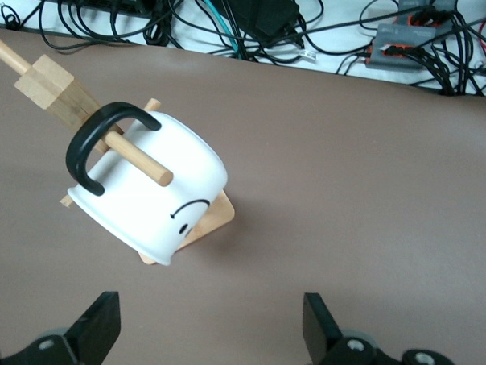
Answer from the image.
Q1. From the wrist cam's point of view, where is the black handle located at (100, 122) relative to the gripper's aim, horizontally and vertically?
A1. left: 6.6 centimeters / up: 10.1 centimeters

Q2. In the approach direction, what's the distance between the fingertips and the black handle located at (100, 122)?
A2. 2.7 centimeters

